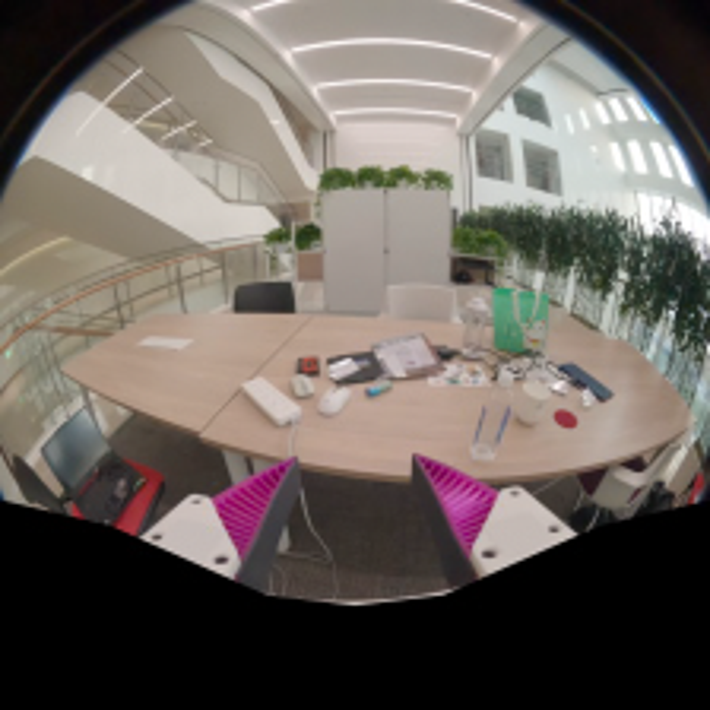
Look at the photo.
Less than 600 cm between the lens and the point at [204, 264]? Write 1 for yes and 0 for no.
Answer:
1
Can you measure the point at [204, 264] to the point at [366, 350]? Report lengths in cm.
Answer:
387.7 cm
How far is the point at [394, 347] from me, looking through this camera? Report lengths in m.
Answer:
1.051 m
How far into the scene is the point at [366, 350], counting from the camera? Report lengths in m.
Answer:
1.096 m
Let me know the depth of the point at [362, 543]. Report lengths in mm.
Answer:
1295 mm
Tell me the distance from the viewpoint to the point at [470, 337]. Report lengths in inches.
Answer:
42.4 in
